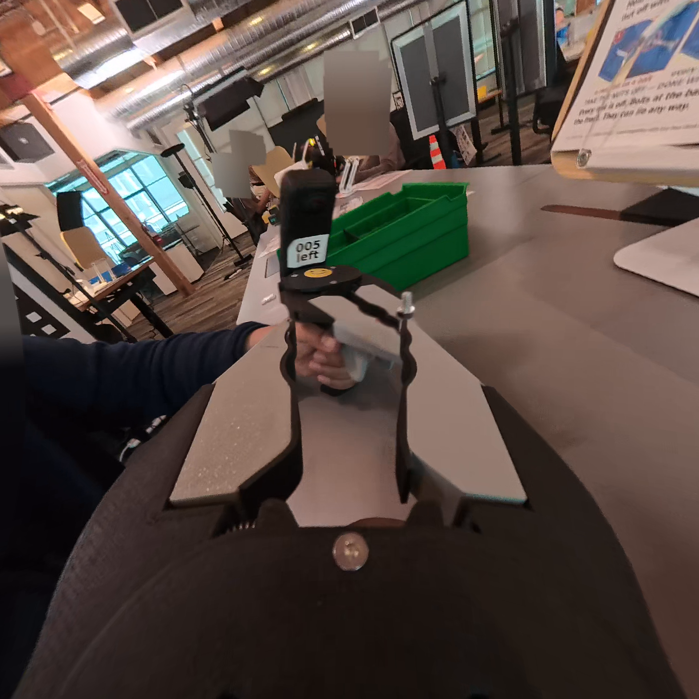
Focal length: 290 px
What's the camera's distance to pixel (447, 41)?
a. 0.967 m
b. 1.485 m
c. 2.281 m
a
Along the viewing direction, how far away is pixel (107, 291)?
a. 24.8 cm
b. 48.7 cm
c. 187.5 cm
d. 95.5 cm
c
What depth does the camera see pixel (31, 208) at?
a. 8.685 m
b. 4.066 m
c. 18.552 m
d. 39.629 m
b
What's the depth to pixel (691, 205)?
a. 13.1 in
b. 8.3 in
a
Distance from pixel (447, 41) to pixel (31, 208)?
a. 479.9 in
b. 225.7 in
b
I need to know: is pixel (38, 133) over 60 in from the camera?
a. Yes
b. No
a
